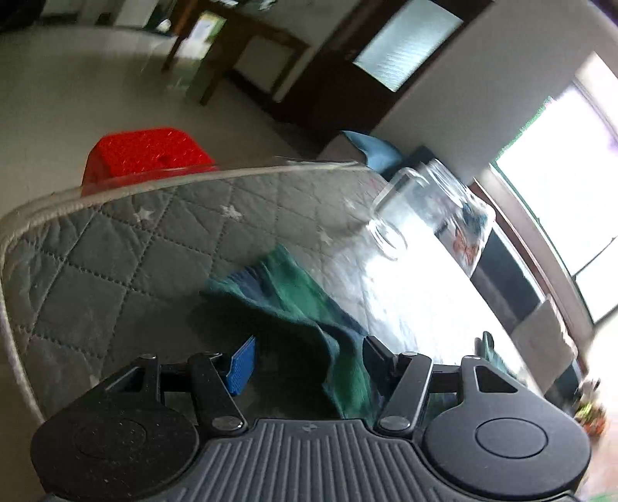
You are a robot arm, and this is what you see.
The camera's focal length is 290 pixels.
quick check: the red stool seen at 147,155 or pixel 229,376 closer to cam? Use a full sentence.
Comparing how far the red stool seen at 147,155 and pixel 229,376 are from the camera, the nearer is pixel 229,376.
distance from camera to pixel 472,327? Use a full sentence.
Looking through the camera, pixel 472,327 is about 46.8 cm away.
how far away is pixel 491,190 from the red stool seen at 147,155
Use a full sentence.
The real-world distance between the red stool seen at 147,155 and pixel 491,190 is approximately 253.6 cm.
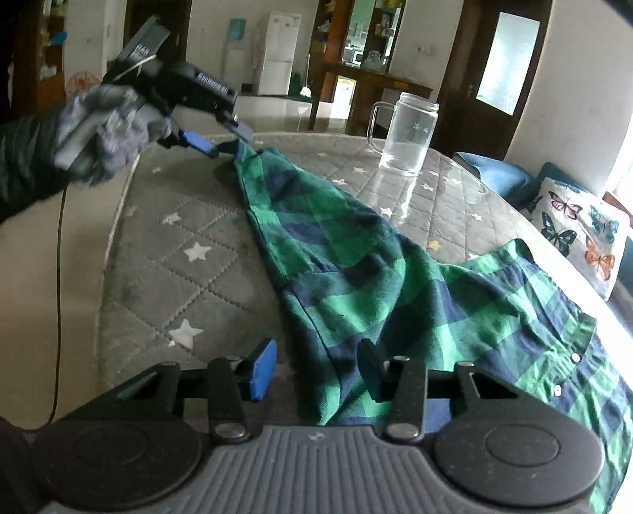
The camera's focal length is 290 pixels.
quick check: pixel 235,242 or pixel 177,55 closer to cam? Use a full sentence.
Comparing how far pixel 235,242 and pixel 177,55 are from the camera, the nearer is pixel 235,242.
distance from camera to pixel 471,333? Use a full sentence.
Looking through the camera, pixel 471,333 is about 24.1 cm away.
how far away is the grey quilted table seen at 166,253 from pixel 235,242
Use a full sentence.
The real-world distance between pixel 235,242 and the grey quilted table seen at 166,253 is approximately 6.9 cm.
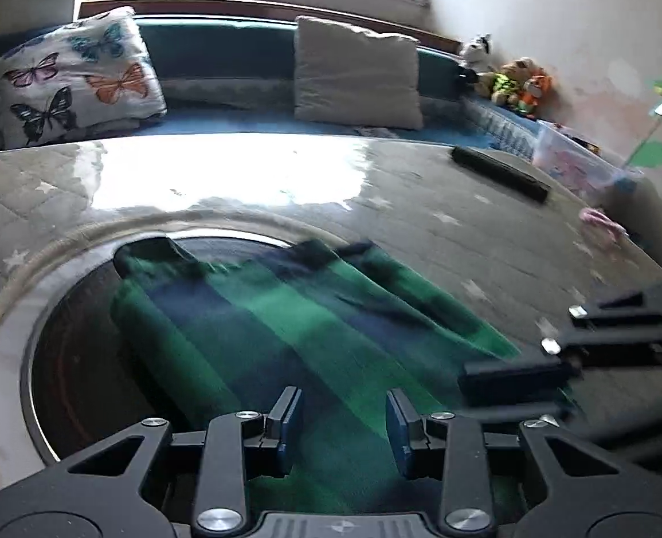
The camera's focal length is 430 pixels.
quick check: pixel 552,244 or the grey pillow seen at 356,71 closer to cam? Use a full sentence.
Comparing how far pixel 552,244 and the grey pillow seen at 356,71 are from the camera, the nearer is pixel 552,244.
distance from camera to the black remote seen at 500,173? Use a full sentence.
Looking through the camera, the black remote seen at 500,173 is about 58.7 cm away.
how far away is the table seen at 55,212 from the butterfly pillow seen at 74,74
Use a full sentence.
The real-world distance between the butterfly pillow seen at 74,74 and the table seen at 55,212 is approximately 122.3 cm.
